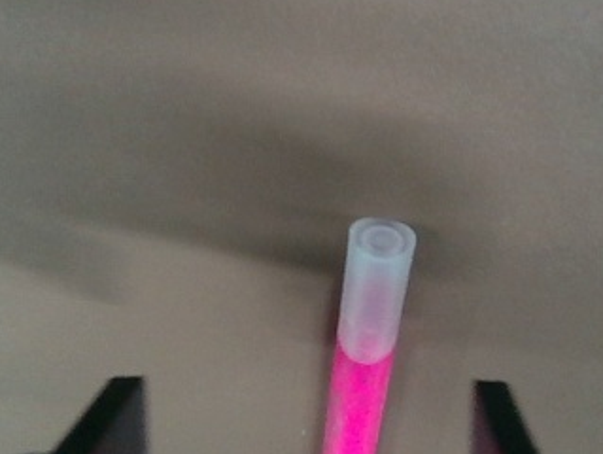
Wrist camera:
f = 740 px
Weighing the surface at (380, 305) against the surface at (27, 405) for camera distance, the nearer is the surface at (380, 305).
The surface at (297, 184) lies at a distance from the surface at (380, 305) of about 4 cm.
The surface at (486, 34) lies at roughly 14 cm from the camera.
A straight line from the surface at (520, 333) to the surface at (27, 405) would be 15 cm long.
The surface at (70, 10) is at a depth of 15 cm.
